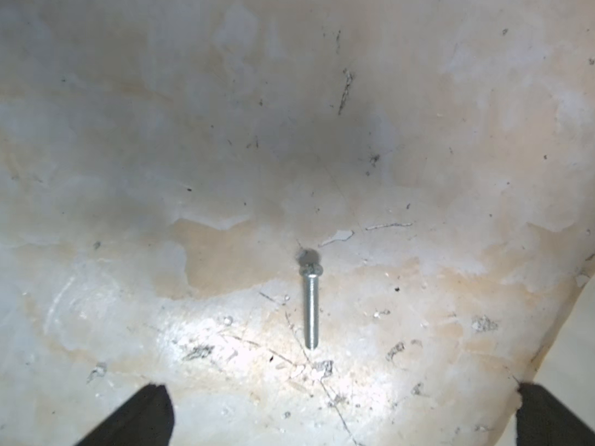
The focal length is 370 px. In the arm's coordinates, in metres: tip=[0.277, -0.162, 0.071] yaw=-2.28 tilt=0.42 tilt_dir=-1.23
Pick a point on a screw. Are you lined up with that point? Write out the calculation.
Screw: at (309, 270)
Where the gripper would land: (320, 309)
Gap right in the picture ≈ -0.004 m
Gap up in the picture ≈ 0.017 m
Picture right, in the arm's axes = (cos(yaw), sin(yaw)) = (cos(-2.28), sin(-2.28)) = (-0.651, -0.759)
Picture up, in the arm's axes = (-sin(yaw), cos(yaw)) = (0.759, -0.651)
Move = gap right × picture right + gap up × picture up = -0.004 × (-0.651, -0.759) + 0.017 × (0.759, -0.651) = (0.016, -0.008) m
Goal = tip + move = (0.277, -0.162) + (0.016, -0.008) = (0.293, -0.170) m
Length of the move = √(0.016² + (-0.008)²) = 0.018 m
Lined up (within 0.02 m)? 0.018 < 0.02, so yes
